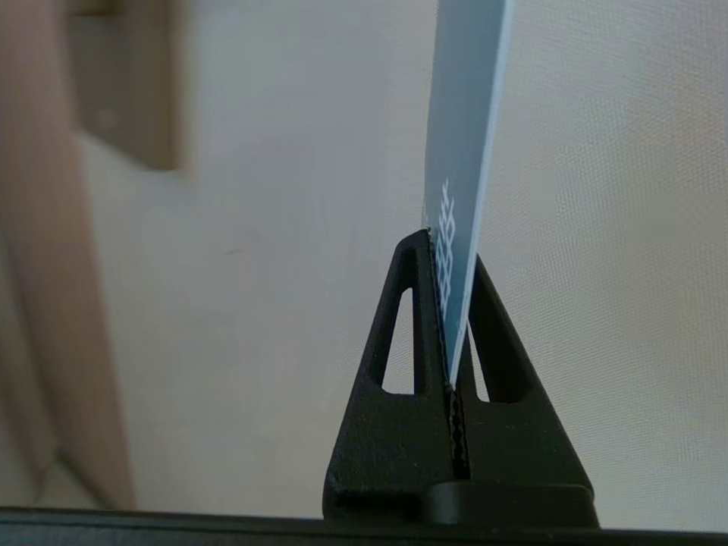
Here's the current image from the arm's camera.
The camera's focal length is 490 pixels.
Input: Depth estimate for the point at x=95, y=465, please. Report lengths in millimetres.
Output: The point at x=95, y=465 has a depth from the camera of 893 millimetres.
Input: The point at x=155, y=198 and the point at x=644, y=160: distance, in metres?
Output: The 3D distance between the point at x=155, y=198 and the point at x=644, y=160 comes to 0.272 metres.
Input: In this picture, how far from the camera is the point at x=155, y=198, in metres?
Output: The distance between the lens and the point at x=155, y=198 is 0.308 metres.
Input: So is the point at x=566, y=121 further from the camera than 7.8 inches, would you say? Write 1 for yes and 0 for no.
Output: 0
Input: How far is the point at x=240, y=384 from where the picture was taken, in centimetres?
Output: The range from the camera to the point at x=240, y=384 is 32.9 centimetres.
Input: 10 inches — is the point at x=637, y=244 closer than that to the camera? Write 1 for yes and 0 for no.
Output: 1
